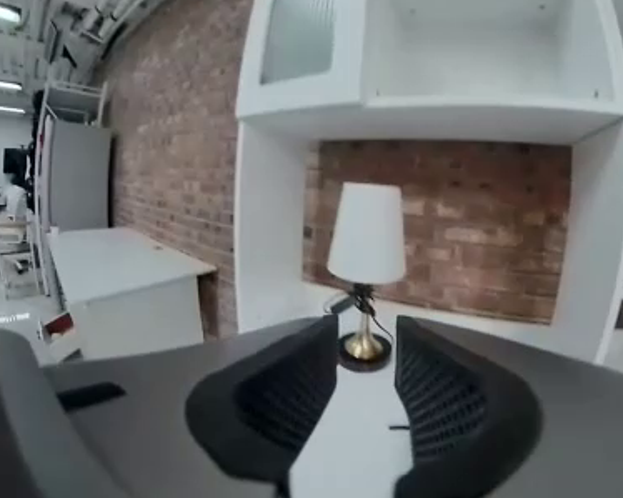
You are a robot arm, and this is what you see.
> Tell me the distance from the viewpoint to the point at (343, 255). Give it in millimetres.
470
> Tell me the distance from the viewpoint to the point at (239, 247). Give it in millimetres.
587
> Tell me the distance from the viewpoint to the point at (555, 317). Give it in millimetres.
412
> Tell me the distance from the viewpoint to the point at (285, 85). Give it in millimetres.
415
